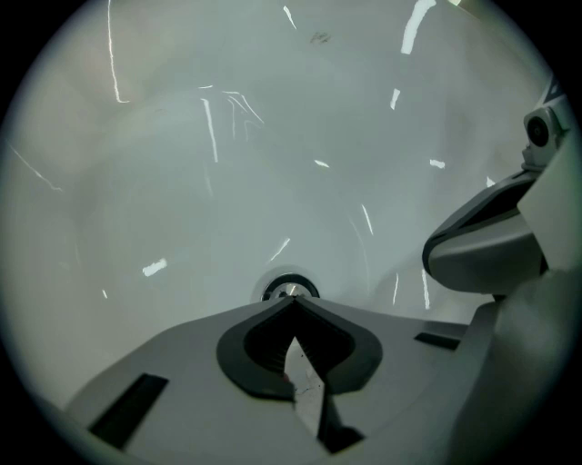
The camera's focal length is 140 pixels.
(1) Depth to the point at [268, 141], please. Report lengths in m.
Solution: 0.224 m
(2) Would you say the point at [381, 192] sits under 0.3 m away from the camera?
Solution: Yes
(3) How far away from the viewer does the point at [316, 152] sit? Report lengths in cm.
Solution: 22.2 cm
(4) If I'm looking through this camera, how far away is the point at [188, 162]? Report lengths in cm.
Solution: 16.5 cm
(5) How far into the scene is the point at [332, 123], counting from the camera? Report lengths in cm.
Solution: 20.6 cm
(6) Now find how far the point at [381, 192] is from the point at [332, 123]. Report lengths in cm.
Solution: 15.1 cm
